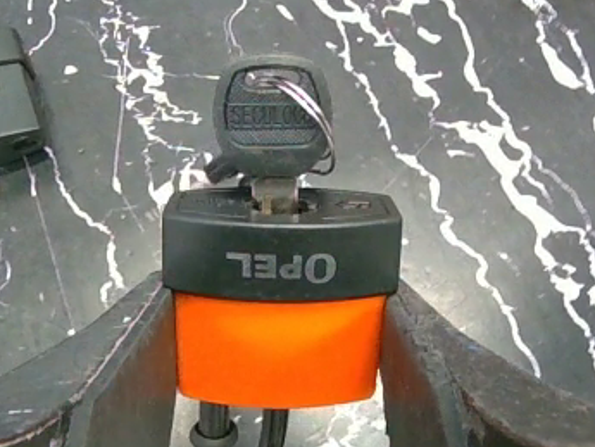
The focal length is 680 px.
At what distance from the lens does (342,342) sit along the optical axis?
0.13 metres

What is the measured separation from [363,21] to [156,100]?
10.5cm

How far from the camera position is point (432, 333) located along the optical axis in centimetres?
10.8

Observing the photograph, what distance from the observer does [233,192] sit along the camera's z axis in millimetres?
148

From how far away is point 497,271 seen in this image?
27.8 cm

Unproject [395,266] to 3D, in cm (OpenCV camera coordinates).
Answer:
(1.9, 0.8, 13.1)

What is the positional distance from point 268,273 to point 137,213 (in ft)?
0.53

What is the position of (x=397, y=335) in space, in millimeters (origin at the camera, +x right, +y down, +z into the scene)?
(18, 20, 121)

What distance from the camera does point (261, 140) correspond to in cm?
14.3

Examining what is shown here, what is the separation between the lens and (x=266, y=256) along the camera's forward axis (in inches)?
4.89

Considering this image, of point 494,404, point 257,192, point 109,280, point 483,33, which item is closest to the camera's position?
point 494,404

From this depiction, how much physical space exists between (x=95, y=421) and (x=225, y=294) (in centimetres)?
4.8

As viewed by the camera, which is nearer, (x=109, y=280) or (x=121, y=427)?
(x=121, y=427)

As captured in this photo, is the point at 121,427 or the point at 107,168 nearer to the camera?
the point at 121,427

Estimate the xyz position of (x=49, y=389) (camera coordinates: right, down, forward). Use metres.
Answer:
(-0.031, 0.021, 0.084)

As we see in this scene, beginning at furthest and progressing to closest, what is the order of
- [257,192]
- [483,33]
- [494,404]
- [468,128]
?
1. [483,33]
2. [468,128]
3. [257,192]
4. [494,404]

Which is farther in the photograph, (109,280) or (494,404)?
(109,280)

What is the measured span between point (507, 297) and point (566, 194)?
57 mm

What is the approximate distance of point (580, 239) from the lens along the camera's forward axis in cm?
28.7

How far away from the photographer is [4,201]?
270mm

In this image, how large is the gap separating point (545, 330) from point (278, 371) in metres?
0.17

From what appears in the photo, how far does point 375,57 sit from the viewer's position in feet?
1.02

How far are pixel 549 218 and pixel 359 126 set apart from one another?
0.296 ft
